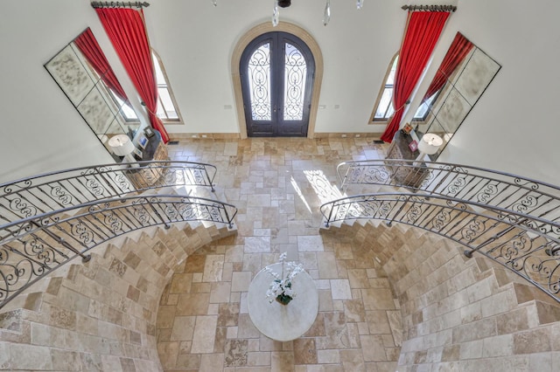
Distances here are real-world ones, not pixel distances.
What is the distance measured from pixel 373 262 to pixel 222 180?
3.45 meters

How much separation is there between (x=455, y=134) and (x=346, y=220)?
2.45 metres

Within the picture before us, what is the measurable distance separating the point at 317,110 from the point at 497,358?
5.12 meters

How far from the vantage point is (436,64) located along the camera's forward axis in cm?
502

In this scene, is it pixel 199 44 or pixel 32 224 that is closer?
pixel 32 224

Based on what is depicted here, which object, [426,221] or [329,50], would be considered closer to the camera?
[426,221]

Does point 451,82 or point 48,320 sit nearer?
point 48,320

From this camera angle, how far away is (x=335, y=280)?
4285 mm

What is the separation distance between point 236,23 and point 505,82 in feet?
14.0

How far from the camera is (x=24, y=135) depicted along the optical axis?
3133mm

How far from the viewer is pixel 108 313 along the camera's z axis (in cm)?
299

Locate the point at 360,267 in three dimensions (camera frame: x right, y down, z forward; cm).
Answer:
(139, 140, 443)

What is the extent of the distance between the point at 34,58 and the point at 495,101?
6163mm

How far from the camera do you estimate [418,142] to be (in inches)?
208

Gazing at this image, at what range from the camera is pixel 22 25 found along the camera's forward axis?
299 cm

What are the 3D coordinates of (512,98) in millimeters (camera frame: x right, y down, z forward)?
(3089, -1169, 3428)

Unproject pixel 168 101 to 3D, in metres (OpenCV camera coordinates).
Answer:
(-2.59, -1.96, 5.98)

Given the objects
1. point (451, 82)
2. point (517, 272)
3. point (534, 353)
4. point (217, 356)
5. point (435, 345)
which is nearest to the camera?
point (534, 353)

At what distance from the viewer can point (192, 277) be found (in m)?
4.30

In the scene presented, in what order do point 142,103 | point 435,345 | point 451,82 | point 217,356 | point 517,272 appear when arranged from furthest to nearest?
1. point 142,103
2. point 451,82
3. point 217,356
4. point 435,345
5. point 517,272

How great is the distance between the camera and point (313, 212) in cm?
510

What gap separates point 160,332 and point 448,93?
6.33m

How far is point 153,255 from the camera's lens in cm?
382
